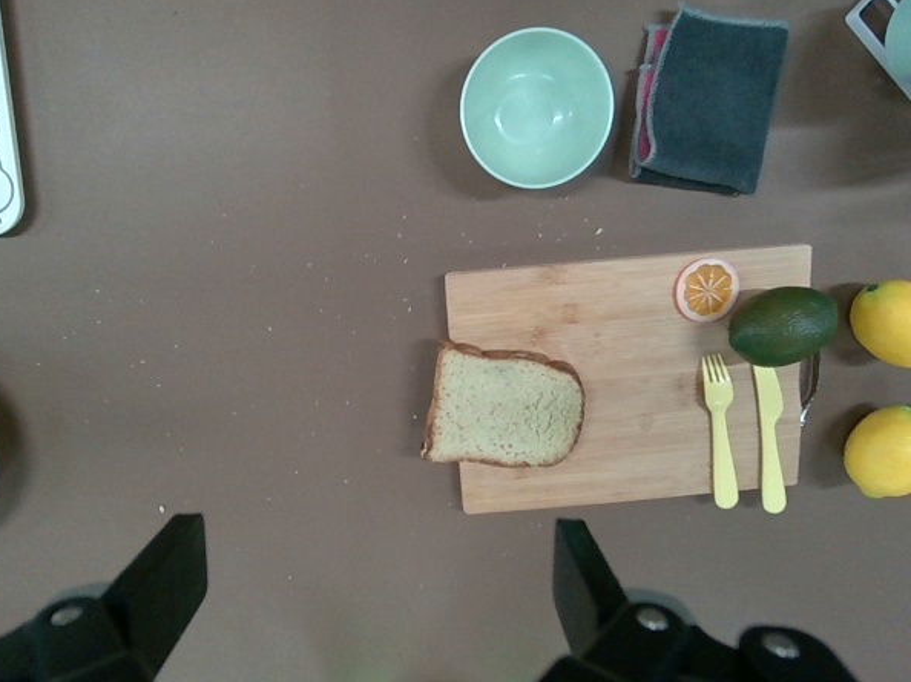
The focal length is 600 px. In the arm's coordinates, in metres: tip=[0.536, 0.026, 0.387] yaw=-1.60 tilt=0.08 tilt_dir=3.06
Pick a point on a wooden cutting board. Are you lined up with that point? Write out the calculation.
Wooden cutting board: at (606, 318)
Where the gripper would land: (409, 298)
Error right in the picture ≈ 0.180 m
Error up in the picture ≈ -0.018 m
Picture right, in the arm's axes = (cos(yaw), sin(yaw)) = (cos(-1.60), sin(-1.60)) = (-0.029, -1.000)
Picture up, in the arm's axes = (-sin(yaw), cos(yaw)) = (1.000, -0.029)
Move = error right × picture right + error up × picture up = 0.180 × (-0.029, -1.000) + (-0.018) × (1.000, -0.029) = (-0.023, -0.179) m
Target = tip + move = (0.536, 0.026) + (-0.023, -0.179) = (0.513, -0.153) m
Length of the move = √((-0.023)² + (-0.179)²) = 0.180 m
Lined up (within 0.02 m)? 0.180 ≥ 0.02, so no
